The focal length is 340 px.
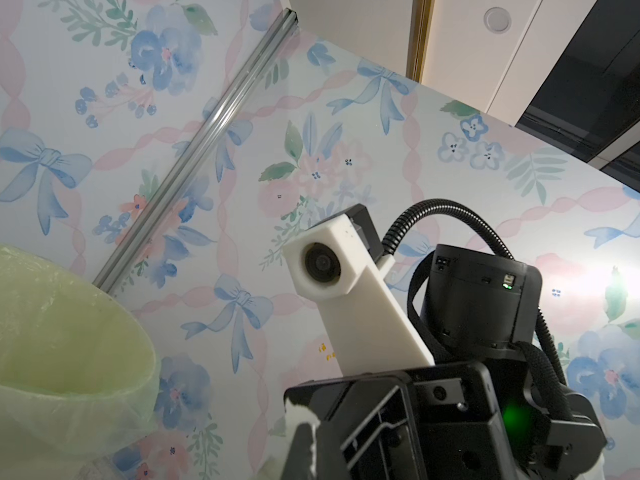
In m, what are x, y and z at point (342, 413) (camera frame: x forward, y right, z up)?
(0.136, 0.009, -0.065)

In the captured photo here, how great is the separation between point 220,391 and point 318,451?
67.9cm

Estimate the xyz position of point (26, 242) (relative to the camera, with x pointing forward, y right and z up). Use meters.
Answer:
(0.589, -0.515, -0.004)

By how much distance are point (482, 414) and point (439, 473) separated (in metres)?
0.031

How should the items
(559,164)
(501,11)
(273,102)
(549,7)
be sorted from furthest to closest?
(501,11), (549,7), (273,102), (559,164)

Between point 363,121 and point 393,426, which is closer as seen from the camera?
point 393,426

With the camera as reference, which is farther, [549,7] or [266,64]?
[549,7]

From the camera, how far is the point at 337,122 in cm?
75.7

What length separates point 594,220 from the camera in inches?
24.34

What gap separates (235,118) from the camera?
0.811m

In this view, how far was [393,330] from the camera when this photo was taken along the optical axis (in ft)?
0.528

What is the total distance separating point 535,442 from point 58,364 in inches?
21.17

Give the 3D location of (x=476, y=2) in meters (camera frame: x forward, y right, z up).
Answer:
(1.730, 0.785, 1.118)

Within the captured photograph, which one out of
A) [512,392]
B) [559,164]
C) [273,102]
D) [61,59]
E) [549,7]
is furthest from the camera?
[549,7]

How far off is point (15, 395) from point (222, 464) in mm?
512

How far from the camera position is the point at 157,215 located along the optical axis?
30.42 inches

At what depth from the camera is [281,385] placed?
25.99 inches

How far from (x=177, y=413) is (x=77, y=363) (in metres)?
0.300

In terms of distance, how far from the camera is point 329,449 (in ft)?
0.266

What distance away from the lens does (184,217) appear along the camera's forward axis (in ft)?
2.566

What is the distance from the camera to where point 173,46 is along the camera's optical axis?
0.636m

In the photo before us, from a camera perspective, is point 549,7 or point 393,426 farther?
point 549,7

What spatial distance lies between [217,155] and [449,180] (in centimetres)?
51.8
